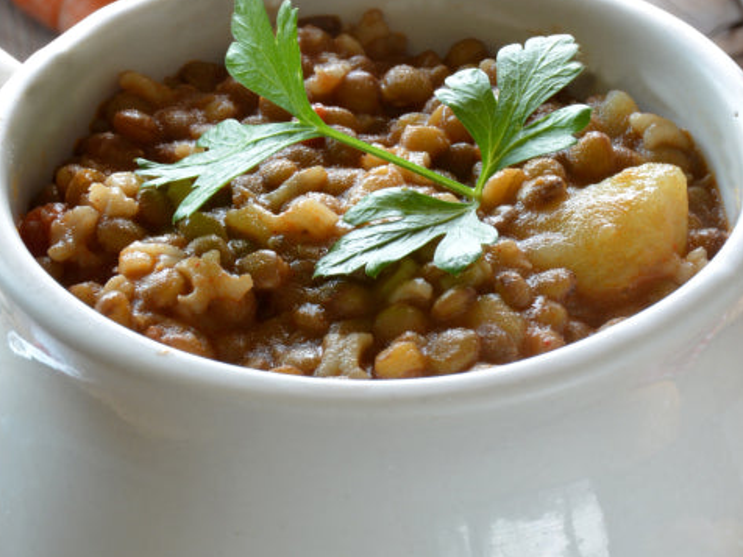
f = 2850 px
Camera distance of the parsley sprig garnish, in millimeters? Leave out the unit.
386
Depth reading at the lentil stew, in millimeters? Leave out the unit.
400
To pick up the peeled potato near 617,231, how wide is it across, in millimeters? Leave out the unit.
16
